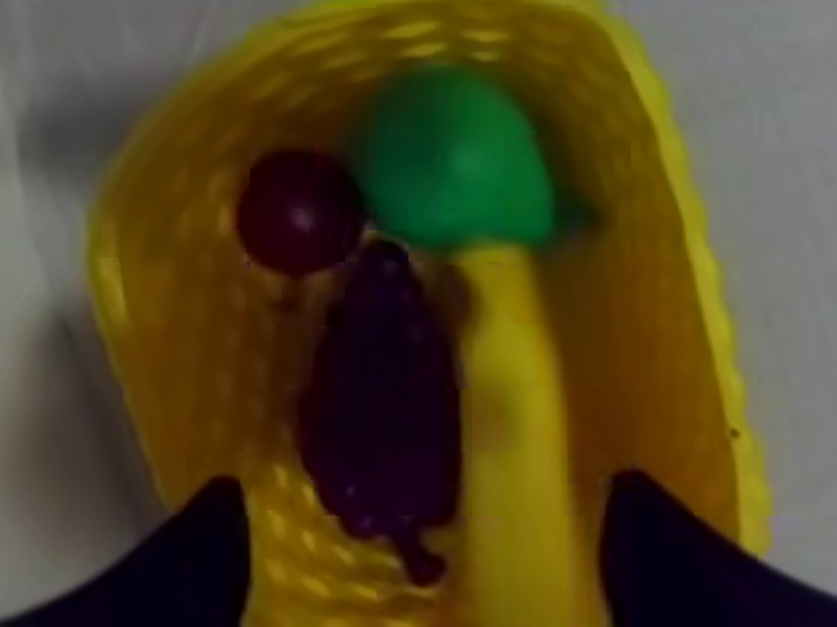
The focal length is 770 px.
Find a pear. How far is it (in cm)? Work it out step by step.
Location: (453, 161)
Edges: (352, 156), (544, 156)
Size in pixels = 544 − 352 = 192 px
Real size ≈ 6.7 cm
Distance = focal length × real size ÷ size in pixels = 770 × 6.7 ÷ 192 = 26.9 cm
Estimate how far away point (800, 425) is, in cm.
30.6
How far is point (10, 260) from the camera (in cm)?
34.7
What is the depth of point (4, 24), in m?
0.37
